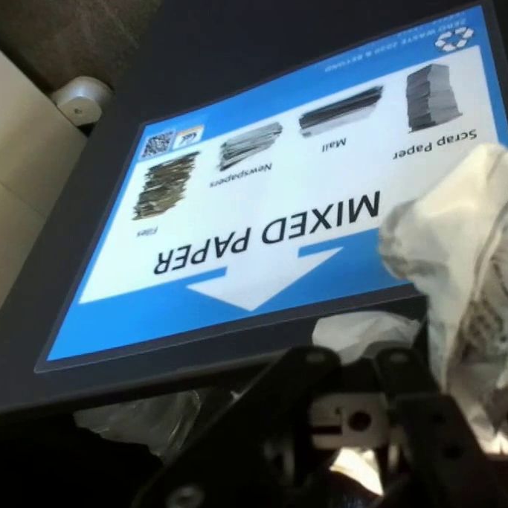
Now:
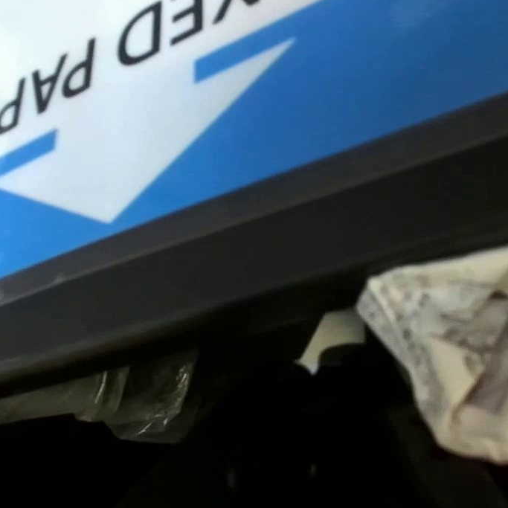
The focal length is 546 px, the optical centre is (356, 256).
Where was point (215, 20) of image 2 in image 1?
[310, 231]
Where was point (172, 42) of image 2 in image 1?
[289, 237]
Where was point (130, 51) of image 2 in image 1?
[268, 237]
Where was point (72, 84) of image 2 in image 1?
[236, 247]
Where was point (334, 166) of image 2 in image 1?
[352, 296]
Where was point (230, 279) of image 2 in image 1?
[302, 337]
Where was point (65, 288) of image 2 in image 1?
[223, 337]
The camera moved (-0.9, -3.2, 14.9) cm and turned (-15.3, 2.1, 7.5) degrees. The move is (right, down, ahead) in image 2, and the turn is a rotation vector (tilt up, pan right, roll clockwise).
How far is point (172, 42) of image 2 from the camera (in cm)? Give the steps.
Same point in image 1: (289, 237)
Lens distortion: small
Without the rotation = (289, 237) rotated by (15.3, -2.1, -7.5) degrees = (253, 97)
Disparity in x = 253 - 172 = 81 px
Pixels from centre = 253 - 356 = -103 px
Depth = (focal length · move right - pixels from centre · move ahead) / disparity = (546 · (-0.9) - (-103) · 14.9) / 81 = (-491.4 - (-1534.7)) / 81 = 1043.3 / 81 = 12.9 cm
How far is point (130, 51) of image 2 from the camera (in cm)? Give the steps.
Same point in image 1: (268, 237)
Lens distortion: small
Without the rotation = (268, 237) rotated by (15.3, -2.1, -7.5) degrees = (231, 100)
Disparity in x = 231 - 130 = 101 px
Pixels from centre = 231 - 356 = -125 px
Depth = (focal length · move right - pixels from centre · move ahead) / disparity = (546 · (-0.9) - (-125) · 14.9) / 101 = (-491.4 - (-1862.5)) / 101 = 1371.1 / 101 = 13.6 cm
